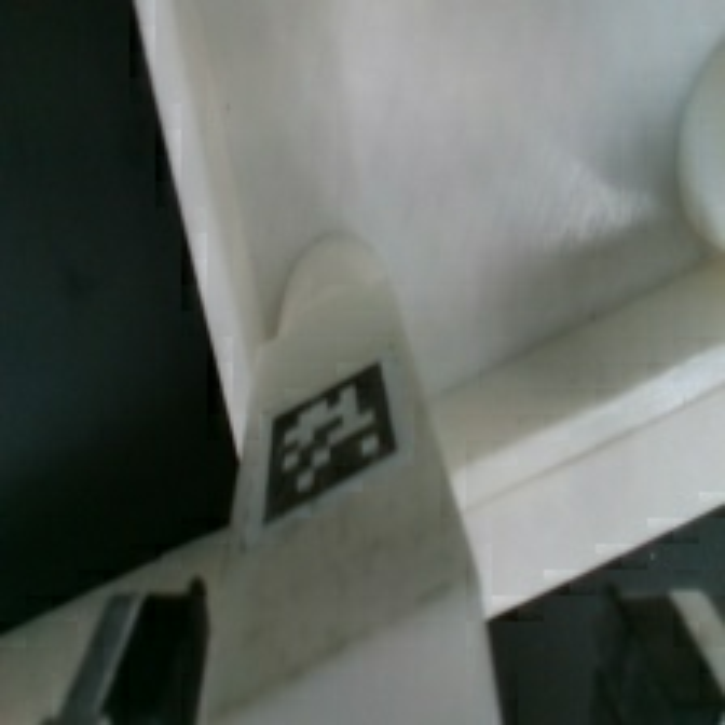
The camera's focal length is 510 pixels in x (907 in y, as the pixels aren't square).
Between pixel (x=37, y=98) and the leg at pixel (x=334, y=438), the one that comes first in depth is the leg at pixel (x=334, y=438).
The camera sees the tabletop at pixel (x=422, y=163) at a depth of 13.6 centimetres.
Comparing pixel (x=587, y=399) with pixel (x=457, y=593), the nearer to the camera is pixel (x=457, y=593).
Looking through the camera, pixel (x=273, y=399) is about 9.9 centimetres away.
With pixel (x=286, y=532) set to zero depth, pixel (x=24, y=351) sits at 6.6 centimetres.
The range from the camera to pixel (x=66, y=548) is 15.1 centimetres.
